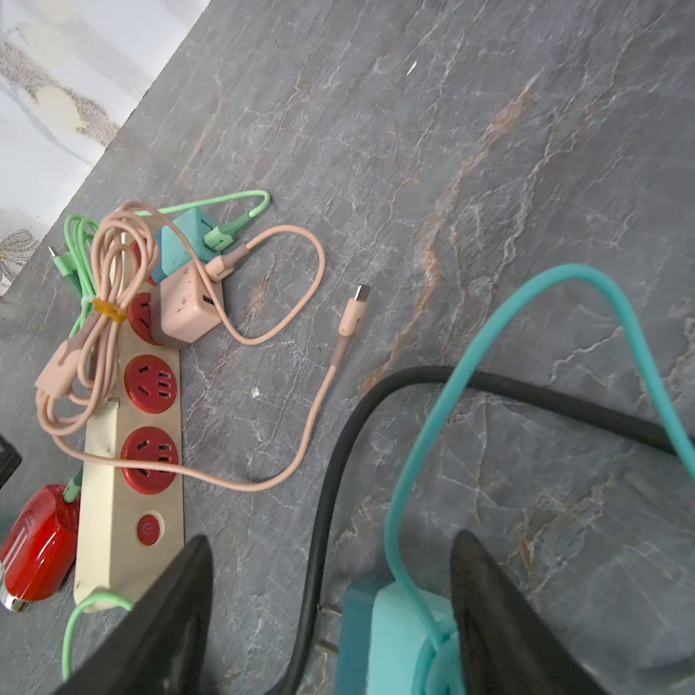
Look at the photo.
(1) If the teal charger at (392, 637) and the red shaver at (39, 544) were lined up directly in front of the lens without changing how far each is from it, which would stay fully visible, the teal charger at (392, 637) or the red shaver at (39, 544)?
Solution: The teal charger
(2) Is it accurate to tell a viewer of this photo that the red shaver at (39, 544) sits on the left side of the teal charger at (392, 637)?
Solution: Yes
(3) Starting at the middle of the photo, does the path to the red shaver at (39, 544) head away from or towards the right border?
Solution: Away from
